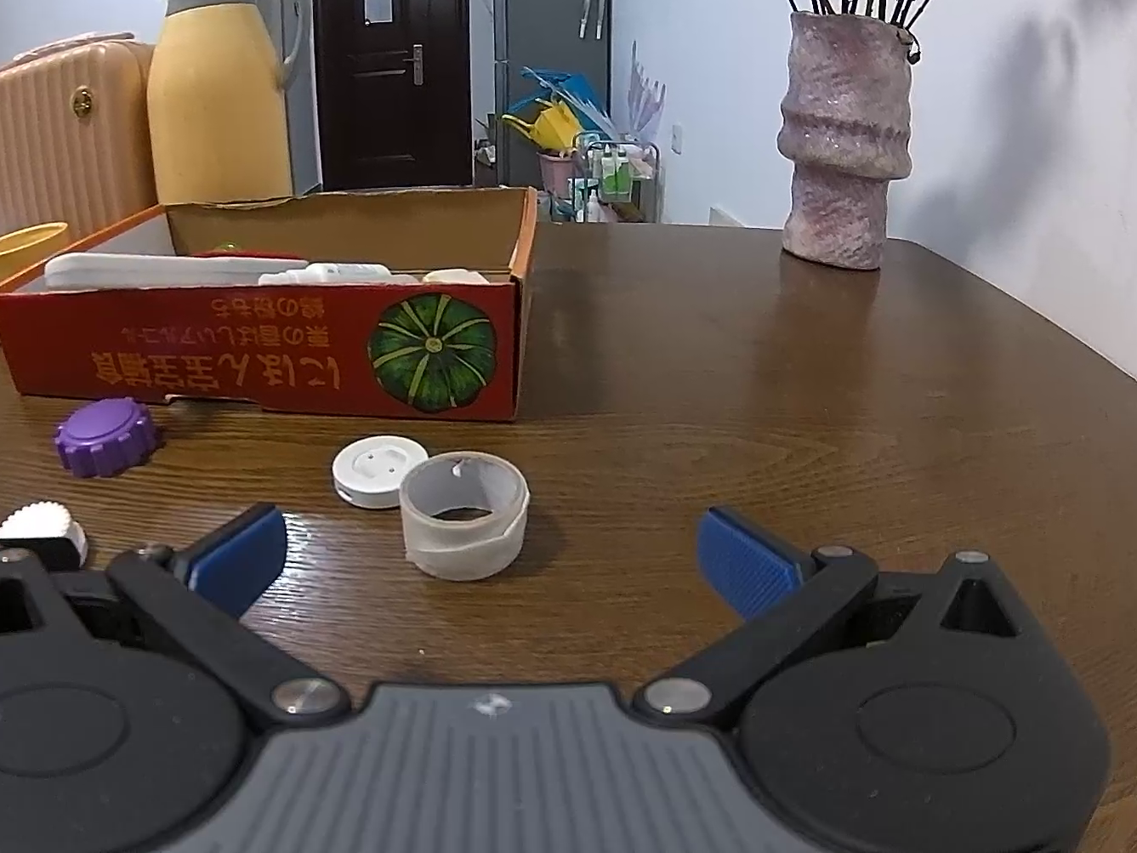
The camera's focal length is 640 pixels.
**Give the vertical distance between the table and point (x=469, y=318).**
around 5.5 cm

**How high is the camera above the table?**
around 15.7 cm

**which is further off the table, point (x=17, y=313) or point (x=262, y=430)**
point (x=17, y=313)

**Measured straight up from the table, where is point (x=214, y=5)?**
around 25.2 cm

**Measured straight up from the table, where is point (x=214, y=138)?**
around 12.3 cm

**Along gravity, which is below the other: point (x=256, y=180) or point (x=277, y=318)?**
point (x=277, y=318)

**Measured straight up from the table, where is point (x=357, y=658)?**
around 0.0 cm

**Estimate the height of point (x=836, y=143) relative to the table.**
around 12.1 cm

